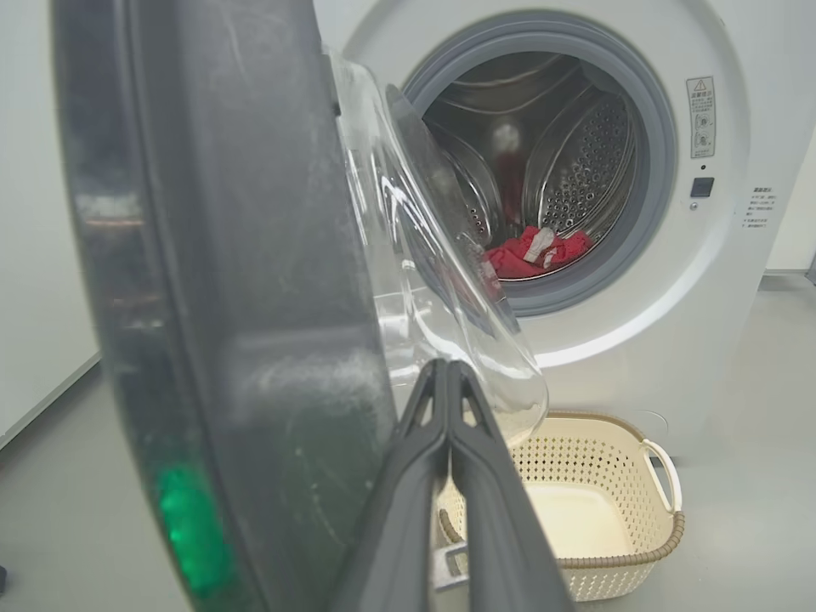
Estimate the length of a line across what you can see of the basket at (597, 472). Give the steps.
True span ≈ 20.6 cm
Edge pixels: (572, 412), (643, 580)
Span in pixels = √((643 − 572)² + (580 − 412)²) = 182 px
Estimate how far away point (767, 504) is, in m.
0.581
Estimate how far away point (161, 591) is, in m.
0.535
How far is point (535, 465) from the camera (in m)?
0.608
